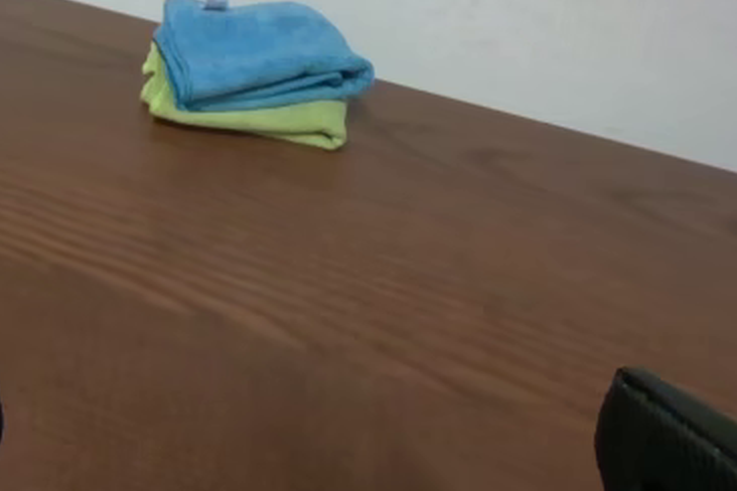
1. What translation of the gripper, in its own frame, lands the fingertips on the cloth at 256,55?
left: 30 mm, then down: 70 mm, then forward: 403 mm
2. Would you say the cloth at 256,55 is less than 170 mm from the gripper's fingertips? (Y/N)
N
